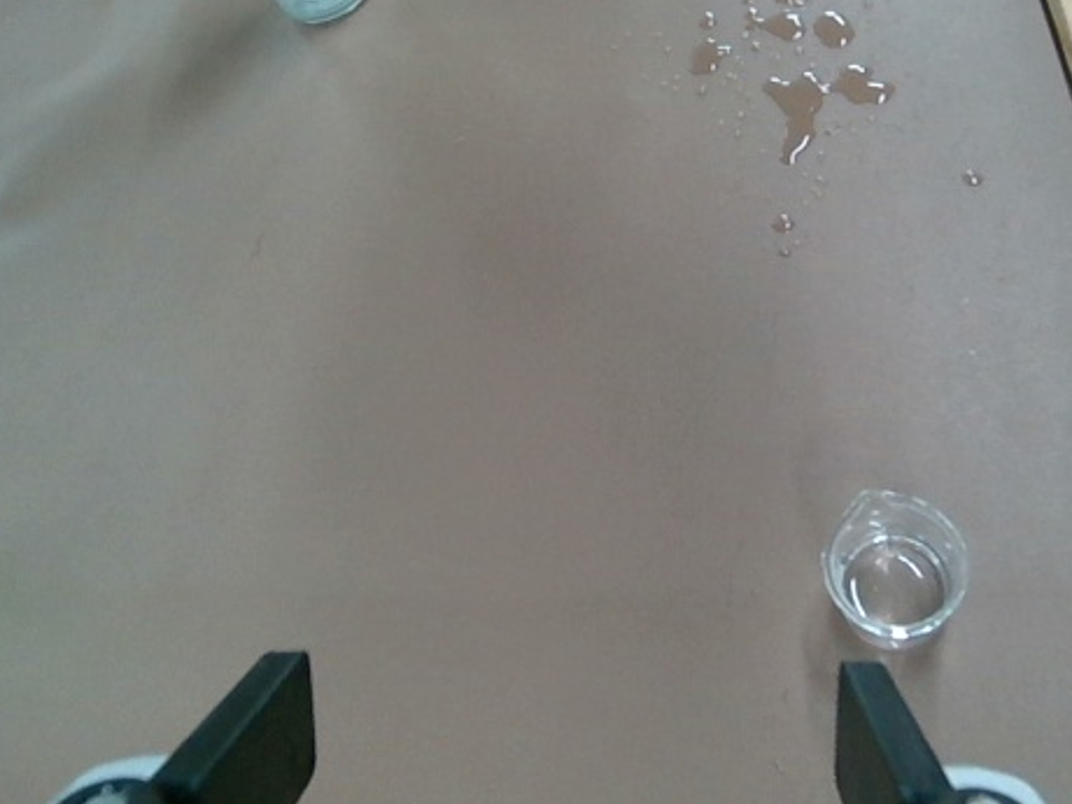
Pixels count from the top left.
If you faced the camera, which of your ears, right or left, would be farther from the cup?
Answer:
right
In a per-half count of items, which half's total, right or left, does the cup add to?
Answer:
right
